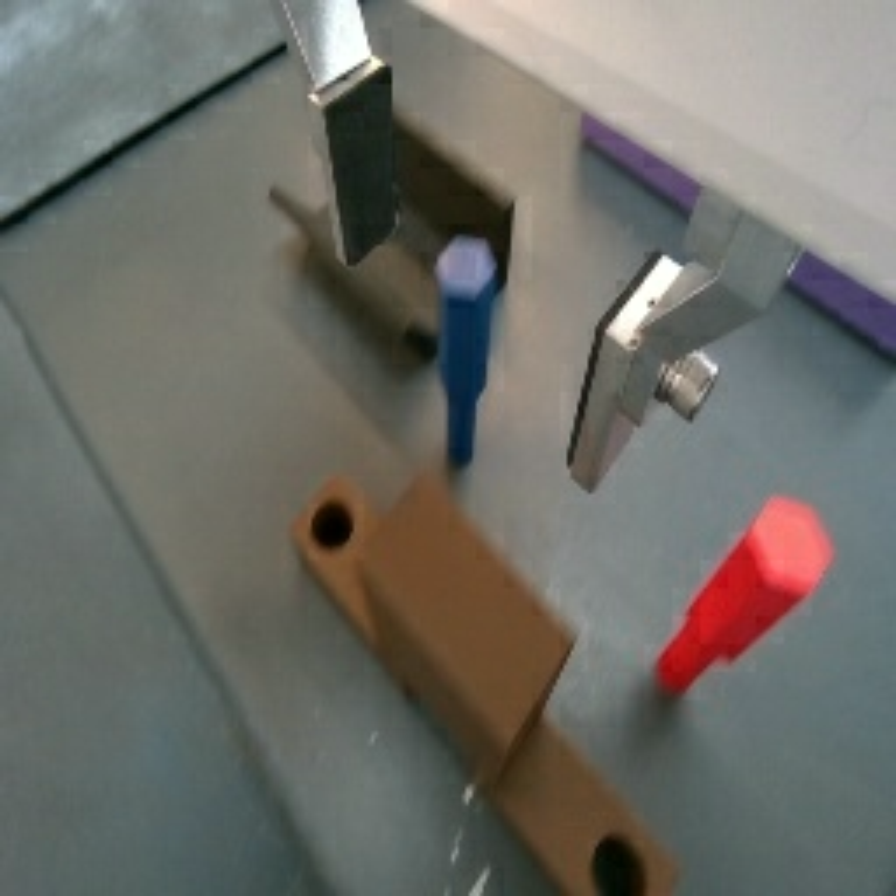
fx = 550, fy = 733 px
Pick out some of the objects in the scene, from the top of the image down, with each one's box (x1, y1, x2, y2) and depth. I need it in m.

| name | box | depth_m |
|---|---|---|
| dark brown bracket | [270, 112, 514, 360] | 0.336 |
| purple strip | [581, 116, 896, 357] | 0.308 |
| brown block with holes | [360, 476, 574, 784] | 0.153 |
| dark brown bracket | [294, 476, 676, 896] | 0.153 |
| brown block with holes | [294, 476, 392, 668] | 0.261 |
| red hexagonal peg | [654, 497, 833, 693] | 0.159 |
| brown block with holes | [490, 721, 676, 896] | 0.197 |

